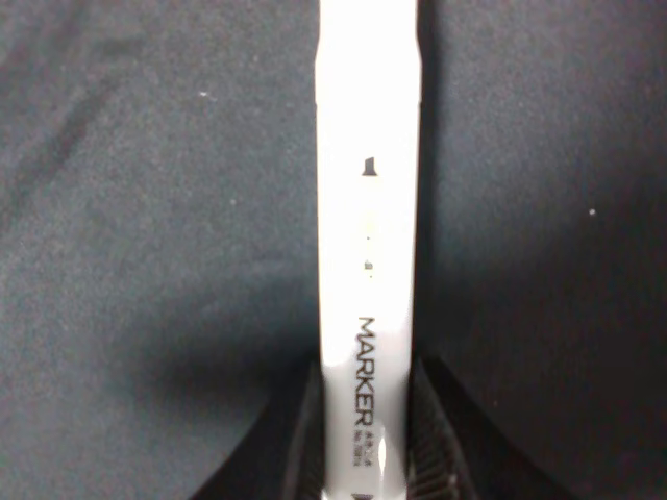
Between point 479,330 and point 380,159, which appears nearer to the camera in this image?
point 380,159

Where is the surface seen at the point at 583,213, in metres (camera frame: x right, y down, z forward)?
(0.043, -0.007, 0.112)

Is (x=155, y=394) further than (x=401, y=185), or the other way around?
(x=155, y=394)

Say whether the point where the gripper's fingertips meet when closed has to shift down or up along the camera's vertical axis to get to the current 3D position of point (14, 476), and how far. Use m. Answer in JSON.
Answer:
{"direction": "down", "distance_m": 0.020}

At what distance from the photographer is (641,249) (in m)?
0.113

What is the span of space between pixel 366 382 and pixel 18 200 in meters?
0.074

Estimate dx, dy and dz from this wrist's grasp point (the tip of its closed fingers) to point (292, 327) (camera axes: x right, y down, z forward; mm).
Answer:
(-13, -16, 1)

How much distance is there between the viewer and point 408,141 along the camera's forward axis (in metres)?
0.096

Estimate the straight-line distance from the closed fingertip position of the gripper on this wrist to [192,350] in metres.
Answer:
0.035

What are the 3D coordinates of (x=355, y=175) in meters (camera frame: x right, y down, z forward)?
(0.003, -0.012, 0.097)

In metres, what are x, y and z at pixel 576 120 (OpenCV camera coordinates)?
(0.040, -0.022, 0.107)

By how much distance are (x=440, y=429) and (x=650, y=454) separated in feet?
0.197

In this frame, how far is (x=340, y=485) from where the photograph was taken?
0.262 feet

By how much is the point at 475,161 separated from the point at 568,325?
3.6 cm

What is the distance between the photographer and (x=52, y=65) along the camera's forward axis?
0.364ft

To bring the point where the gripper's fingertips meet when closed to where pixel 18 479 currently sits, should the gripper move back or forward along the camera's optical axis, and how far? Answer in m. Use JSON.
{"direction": "forward", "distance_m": 0.019}

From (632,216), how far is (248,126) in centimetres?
6.9

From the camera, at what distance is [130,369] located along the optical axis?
13.0cm

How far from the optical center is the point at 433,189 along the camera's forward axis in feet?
0.370

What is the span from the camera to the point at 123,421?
13.5 cm

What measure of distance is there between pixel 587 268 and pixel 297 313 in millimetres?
54

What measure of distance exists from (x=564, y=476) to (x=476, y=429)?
0.054m

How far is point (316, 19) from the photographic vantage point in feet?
0.344

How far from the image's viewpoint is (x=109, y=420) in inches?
5.32

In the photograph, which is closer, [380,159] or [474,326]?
[380,159]
